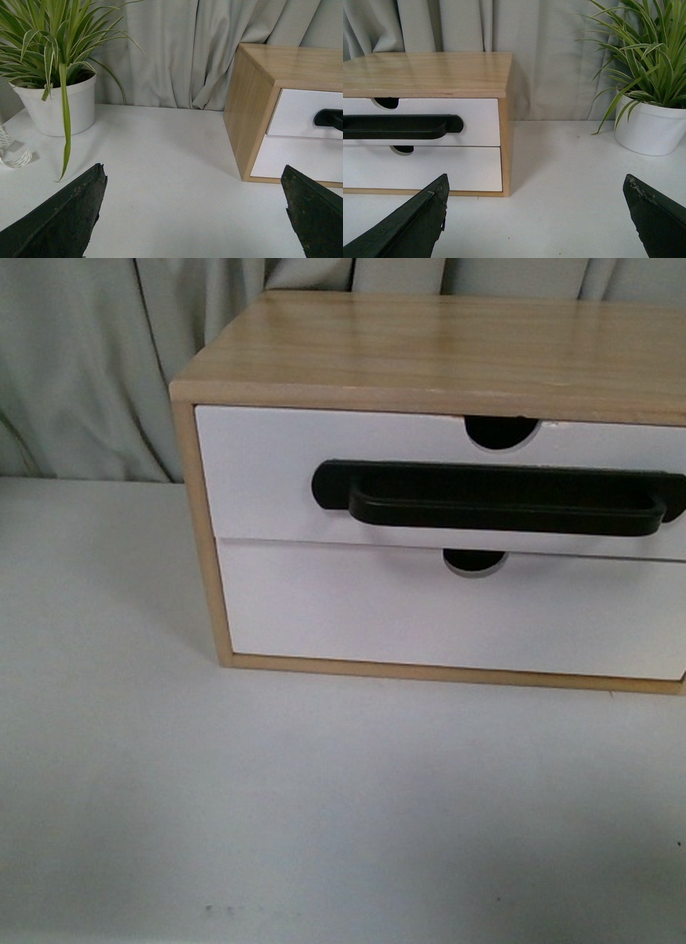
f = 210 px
With respect to the gripper, is the drawer near (479, 115) located on the left or on the right?
a: right
b: left
=> b: left
would 0.1 metres of forward travel leave the gripper short of the drawer near (479, 115)
a: Yes
b: No
=> a: Yes
